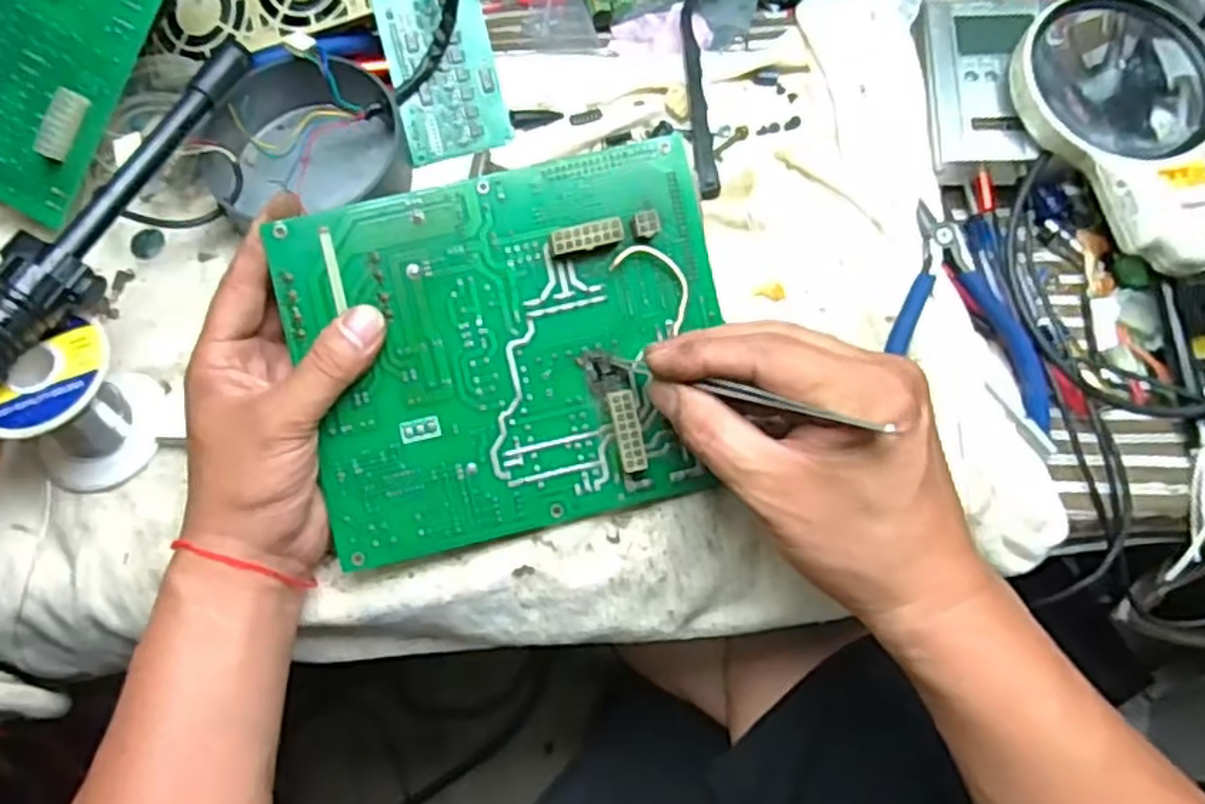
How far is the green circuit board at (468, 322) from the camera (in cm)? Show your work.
Edge pixels: (290, 357), (711, 264)
Physical size ≈ 19.0 cm
Size in pixels = √((711 - 290)² + (357 - 264)²) = 431 px
Focal length ≈ 820 px
Distance = focal length · physical size / size in pixels = 820 · 19.0 / 431 = 36.1 cm
